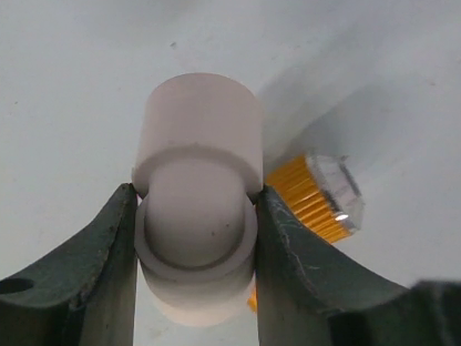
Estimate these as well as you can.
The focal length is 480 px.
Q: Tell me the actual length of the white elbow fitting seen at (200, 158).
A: 7.0 cm
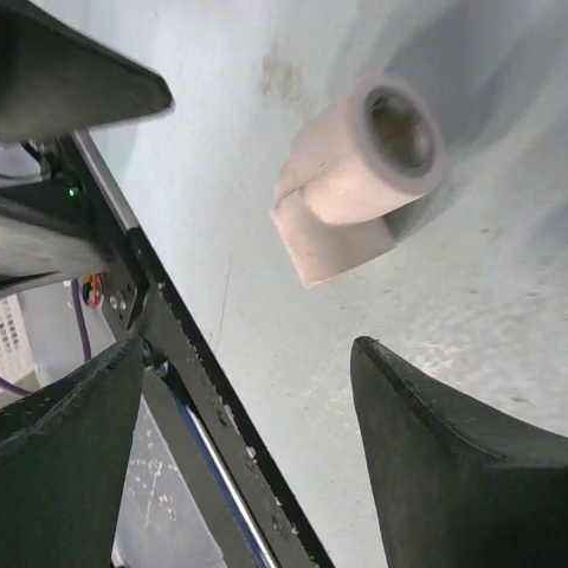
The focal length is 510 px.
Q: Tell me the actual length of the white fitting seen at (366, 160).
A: 5.7 cm
